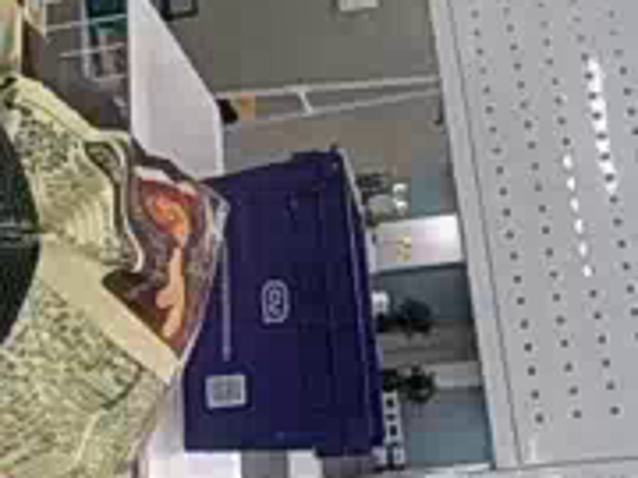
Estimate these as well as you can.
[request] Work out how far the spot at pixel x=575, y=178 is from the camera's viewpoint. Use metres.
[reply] 0.561 metres.
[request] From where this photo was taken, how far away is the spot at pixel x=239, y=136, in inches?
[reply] 105.9 inches.
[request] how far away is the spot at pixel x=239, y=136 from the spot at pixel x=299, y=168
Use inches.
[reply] 52.1 inches.
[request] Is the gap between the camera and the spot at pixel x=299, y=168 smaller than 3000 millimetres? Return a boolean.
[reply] True
